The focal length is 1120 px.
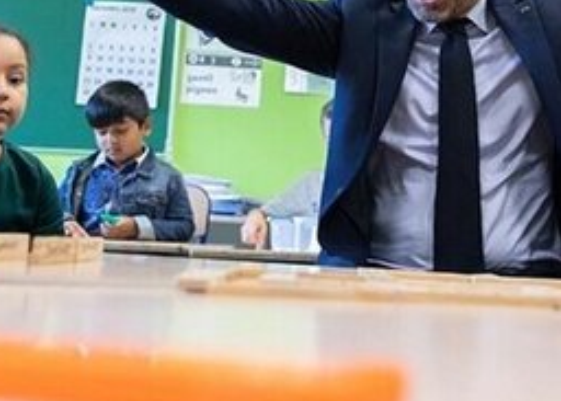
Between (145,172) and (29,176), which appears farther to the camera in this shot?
(145,172)

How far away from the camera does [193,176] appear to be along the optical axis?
4004 millimetres

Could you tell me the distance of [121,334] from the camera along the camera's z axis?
0.48m

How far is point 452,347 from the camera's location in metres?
0.50

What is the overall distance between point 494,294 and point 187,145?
10.8ft

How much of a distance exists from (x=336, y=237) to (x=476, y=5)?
472 mm

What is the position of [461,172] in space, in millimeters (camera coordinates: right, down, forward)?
(270, -42, 1656)

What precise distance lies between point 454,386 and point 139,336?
15 centimetres

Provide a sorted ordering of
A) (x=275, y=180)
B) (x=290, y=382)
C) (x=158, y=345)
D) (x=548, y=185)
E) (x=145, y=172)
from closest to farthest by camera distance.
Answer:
(x=290, y=382) < (x=158, y=345) < (x=548, y=185) < (x=145, y=172) < (x=275, y=180)

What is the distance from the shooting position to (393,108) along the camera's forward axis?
1.73 meters

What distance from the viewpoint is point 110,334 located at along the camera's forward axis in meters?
0.47

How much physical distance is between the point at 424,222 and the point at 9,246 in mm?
717

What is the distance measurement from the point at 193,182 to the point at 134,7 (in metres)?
0.74

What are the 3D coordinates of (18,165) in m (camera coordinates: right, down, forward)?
(-0.45, -0.06, 1.99)

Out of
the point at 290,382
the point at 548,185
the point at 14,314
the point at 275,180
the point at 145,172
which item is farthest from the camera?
the point at 275,180

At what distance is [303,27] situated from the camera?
5.93 ft

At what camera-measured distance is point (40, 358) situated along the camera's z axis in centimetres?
34

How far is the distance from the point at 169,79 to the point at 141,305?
344 cm

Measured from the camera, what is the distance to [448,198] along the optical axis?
165 centimetres

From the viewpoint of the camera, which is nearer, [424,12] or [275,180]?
[424,12]

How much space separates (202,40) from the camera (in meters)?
4.05

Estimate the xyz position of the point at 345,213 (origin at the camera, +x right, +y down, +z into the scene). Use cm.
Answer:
(10, 2, 166)
